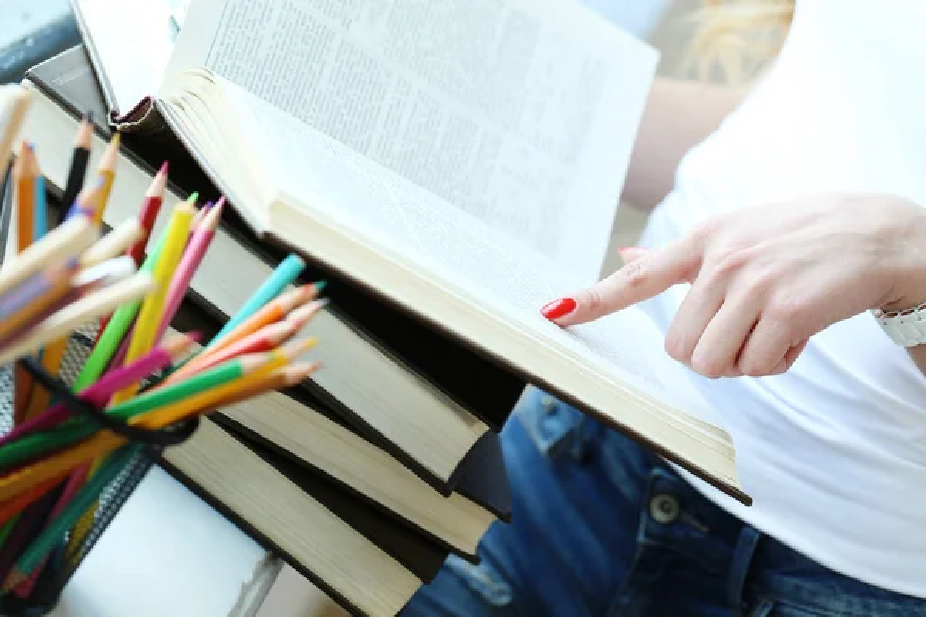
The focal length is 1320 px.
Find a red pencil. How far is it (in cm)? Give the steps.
Location: (145, 224)
Edge pixels: (94, 344), (167, 164)
Size in the image = √((167 − 94)² + (344 − 164)²) = 194 px
Real size ≈ 7.4 cm
Depth = focal length × real size / size in the image = 1320 × 7.4 / 194 = 50.4 cm
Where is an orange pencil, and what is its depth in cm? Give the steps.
Location: (223, 389)
Edge pixels: (131, 424), (317, 341)
Size in the image = √((317 − 131)² + (424 − 341)²) = 204 px
Real size ≈ 7.1 cm
Depth = focal length × real size / size in the image = 1320 × 7.1 / 204 = 45.9 cm
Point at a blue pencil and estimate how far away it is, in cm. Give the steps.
Location: (264, 293)
Edge pixels: (206, 347), (301, 258)
Size in the image = √((301 − 206)² + (347 − 258)²) = 130 px
Real size ≈ 5.0 cm
Depth = focal length × real size / size in the image = 1320 × 5.0 / 130 = 50.8 cm
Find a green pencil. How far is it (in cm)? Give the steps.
Location: (114, 330)
Edge pixels: (79, 391), (165, 233)
Size in the image = √((165 − 79)² + (391 − 233)²) = 180 px
Real size ≈ 6.7 cm
Depth = focal length × real size / size in the image = 1320 × 6.7 / 180 = 49.1 cm
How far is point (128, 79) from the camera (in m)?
0.69
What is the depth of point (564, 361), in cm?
58.3
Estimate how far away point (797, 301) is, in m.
0.68
